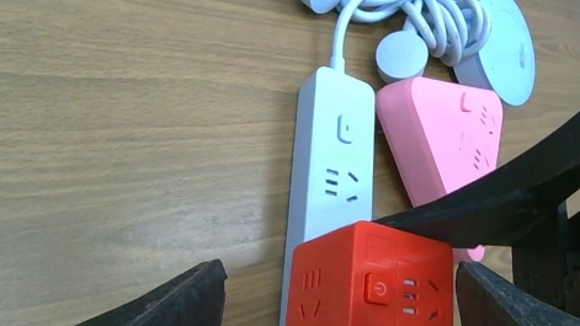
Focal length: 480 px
The white power strip — depth? about 11.4 in
Relative to where the hand is now, is the pink cube adapter @ 442,127 left or right? right
Sideways distance, fingertips to the white power strip? left by 0.3 in
Given the gripper's current pointing direction, how far ahead of the fingertips is the pink cube adapter @ 442,127? about 6.6 in
